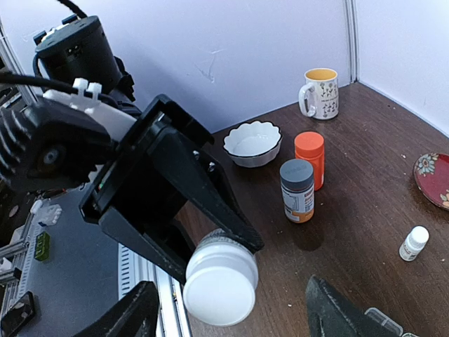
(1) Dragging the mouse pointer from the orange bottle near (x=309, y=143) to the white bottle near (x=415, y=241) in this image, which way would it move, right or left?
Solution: right
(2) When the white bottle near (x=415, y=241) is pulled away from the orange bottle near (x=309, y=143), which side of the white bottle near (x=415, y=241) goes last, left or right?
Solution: left
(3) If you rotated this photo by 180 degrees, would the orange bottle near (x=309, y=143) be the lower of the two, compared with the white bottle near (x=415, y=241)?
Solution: yes
